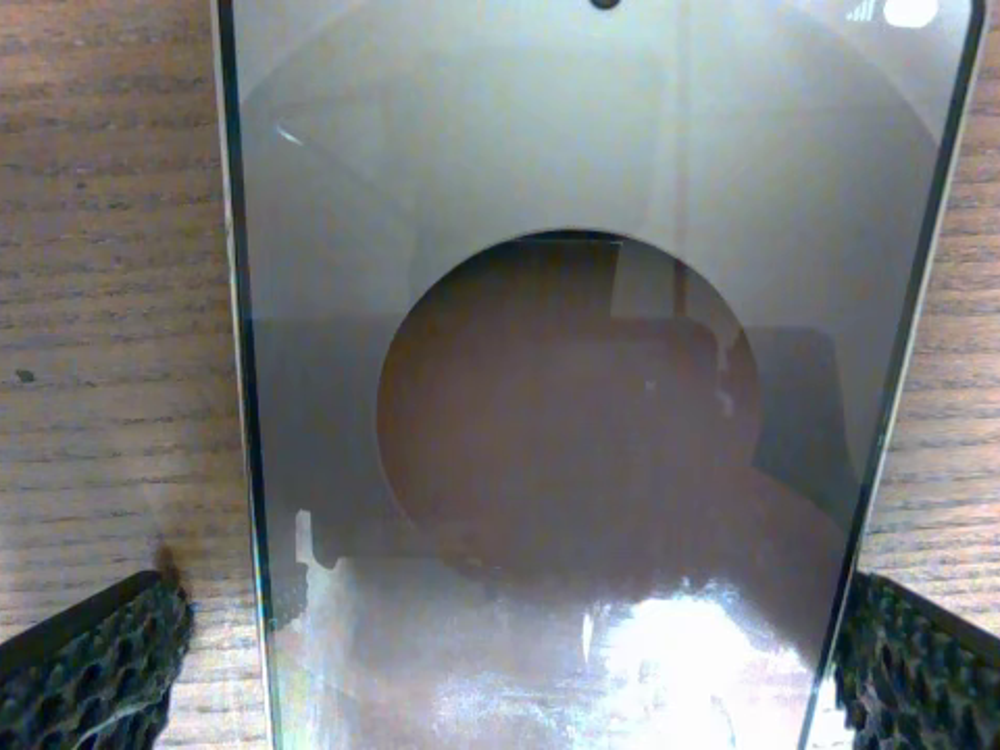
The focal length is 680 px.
relative position of the phone at column 596, row 313 wrt fingertips in gripper coords
(in m) Count right and up and forward as positive. [0.011, 0.042, 0.007]
